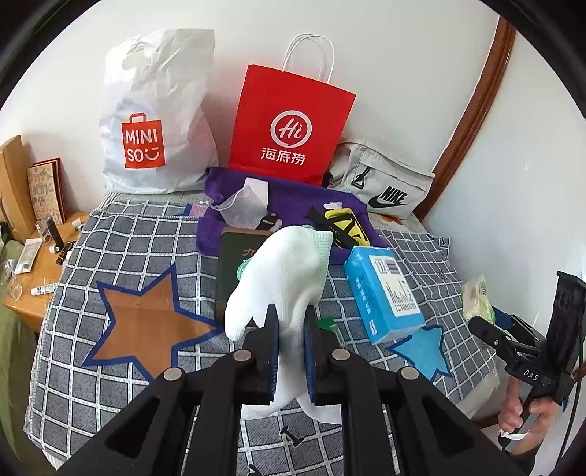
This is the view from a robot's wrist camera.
If you measured from the camera, would the pale green cuff seen at x=324, y=249 or the blue tissue box seen at x=383, y=289 be closer? Answer in a sentence.
Of the blue tissue box seen at x=383, y=289 and the pale green cuff seen at x=324, y=249, the one nearer the lens is the pale green cuff.
Camera distance of the purple towel seen at x=293, y=197? Answer in a sentence.
From the lens, the purple towel seen at x=293, y=197 is about 504 millimetres away.
the checked bedspread seen at x=121, y=264 vs the red paper bag seen at x=293, y=124, which is further away
Answer in a sentence.
Out of the checked bedspread seen at x=121, y=264 and the red paper bag seen at x=293, y=124, the one further from the camera is the red paper bag.
How far from the camera would you say the point at x=440, y=313 is? Answer in a sentence.
Relative to the camera, the point at x=440, y=313 sits at a depth of 397 millimetres.
Camera distance of the white Miniso bag seen at x=154, y=128? Answer in a sentence.
From the viewpoint of this photo, the white Miniso bag seen at x=154, y=128 is 267 millimetres away.
Say which is nearer to the lens: the point at x=436, y=130 or the point at x=191, y=119. Answer in a sentence.
Between the point at x=436, y=130 and the point at x=191, y=119, the lens is nearest to the point at x=191, y=119.
Compared with the point at x=141, y=290, is the point at x=161, y=240 closer to the camera?
No.
